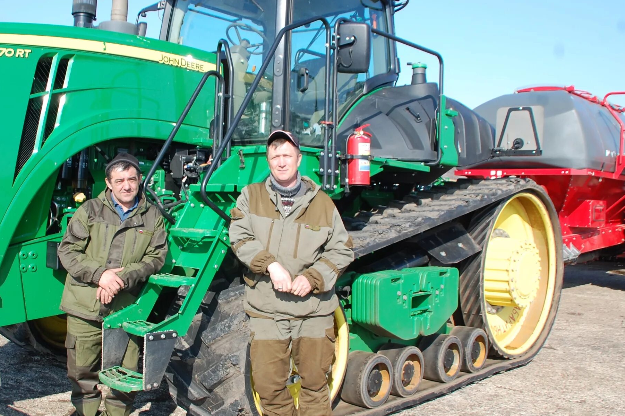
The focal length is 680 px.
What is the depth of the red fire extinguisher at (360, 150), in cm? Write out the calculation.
Edge pixels: (360, 125), (358, 185)
Actual size ≈ 36.4 cm
Apparent size = √((360 − 358)² + (185 − 125)²) = 60 px
Depth = focal length × actual size / apparent size = 680 × 36.4 / 60 = 412.5 cm
